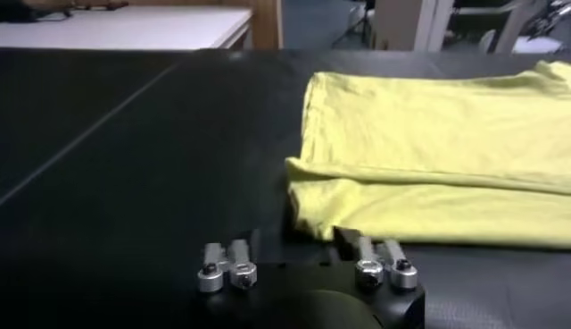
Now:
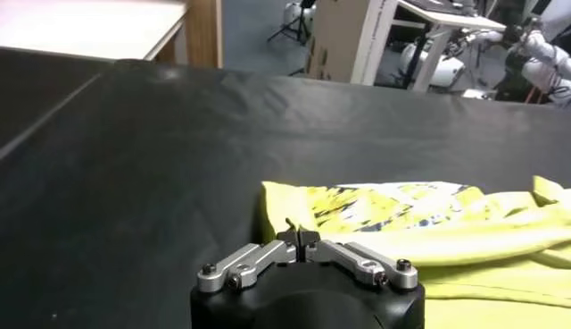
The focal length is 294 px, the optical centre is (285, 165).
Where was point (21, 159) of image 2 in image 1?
[133, 108]
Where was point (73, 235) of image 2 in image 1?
[165, 146]
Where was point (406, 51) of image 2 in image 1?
[484, 39]
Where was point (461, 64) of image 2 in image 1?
[558, 45]
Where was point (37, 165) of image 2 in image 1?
[142, 111]
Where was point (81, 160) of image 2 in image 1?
[170, 108]
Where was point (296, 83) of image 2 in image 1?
[343, 54]
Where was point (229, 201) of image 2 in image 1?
[275, 130]
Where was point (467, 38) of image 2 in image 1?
[560, 12]
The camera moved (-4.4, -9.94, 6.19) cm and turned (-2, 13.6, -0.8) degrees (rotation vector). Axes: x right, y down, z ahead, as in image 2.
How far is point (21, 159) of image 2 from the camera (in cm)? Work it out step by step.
In image 1: (133, 108)
Lens distortion: small
With the camera's turn undone = (133, 108) rotated by (2, -13.6, 0.8) degrees = (29, 83)
Disparity in y = 83 − 159 = -76 px
Pixels from centre = 83 − 165 = -82 px
Depth = (focal length × move down − pixels from centre × move ahead) ÷ disparity = (294 × (-9.94) − (-82) × 6.19) ÷ (-76) = (-2922.36 − (-507.58)) ÷ (-76) = -2414.78 ÷ (-76) = 31.8 cm
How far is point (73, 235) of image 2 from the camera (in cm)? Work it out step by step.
In image 1: (165, 146)
Lens distortion: small
With the camera's turn undone = (165, 146) rotated by (2, -13.6, 0.8) degrees = (73, 130)
Disparity in y = 130 − 235 = -105 px
Pixels from centre = 130 − 165 = -35 px
Depth = (focal length × move down − pixels from centre × move ahead) ÷ disparity = (294 × (-9.94) − (-35) × 6.19) ÷ (-105) = (-2922.36 − (-216.65)) ÷ (-105) = -2705.71 ÷ (-105) = 25.8 cm
